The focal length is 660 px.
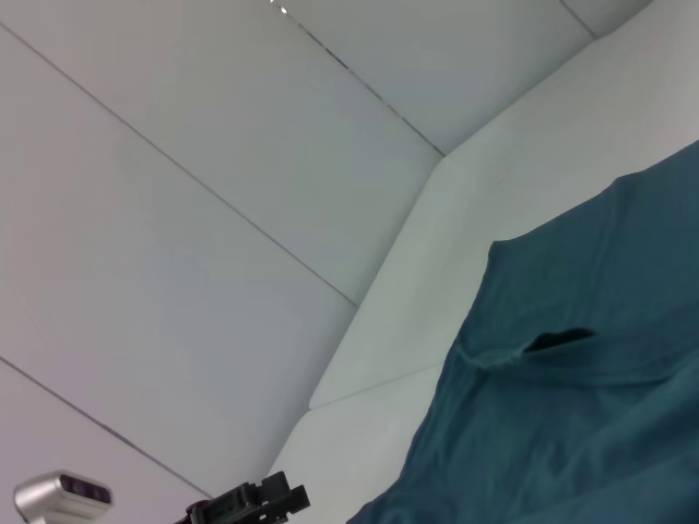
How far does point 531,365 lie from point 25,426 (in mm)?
654

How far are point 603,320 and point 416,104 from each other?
2.587 feet

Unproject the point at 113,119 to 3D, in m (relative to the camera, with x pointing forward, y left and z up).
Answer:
(1.010, 0.368, 0.221)

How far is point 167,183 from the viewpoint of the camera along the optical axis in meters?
1.025

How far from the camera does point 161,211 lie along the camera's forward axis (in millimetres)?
1009

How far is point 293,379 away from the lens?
1038 millimetres

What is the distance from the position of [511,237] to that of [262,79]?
23.09 inches

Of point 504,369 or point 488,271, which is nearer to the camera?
point 504,369

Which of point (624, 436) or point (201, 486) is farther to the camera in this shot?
point (201, 486)

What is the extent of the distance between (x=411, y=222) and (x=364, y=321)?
0.250 meters

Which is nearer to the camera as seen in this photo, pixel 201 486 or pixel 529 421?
pixel 529 421

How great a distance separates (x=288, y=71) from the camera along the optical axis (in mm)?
1186

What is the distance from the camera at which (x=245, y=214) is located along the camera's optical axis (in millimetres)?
1073

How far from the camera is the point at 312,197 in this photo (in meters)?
1.143

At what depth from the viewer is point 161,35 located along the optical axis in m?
1.083

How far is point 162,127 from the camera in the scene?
3.431 ft

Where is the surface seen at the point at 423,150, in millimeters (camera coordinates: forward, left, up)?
(1291, -132, 225)

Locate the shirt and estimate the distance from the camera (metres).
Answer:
(569,436), 0.461 metres
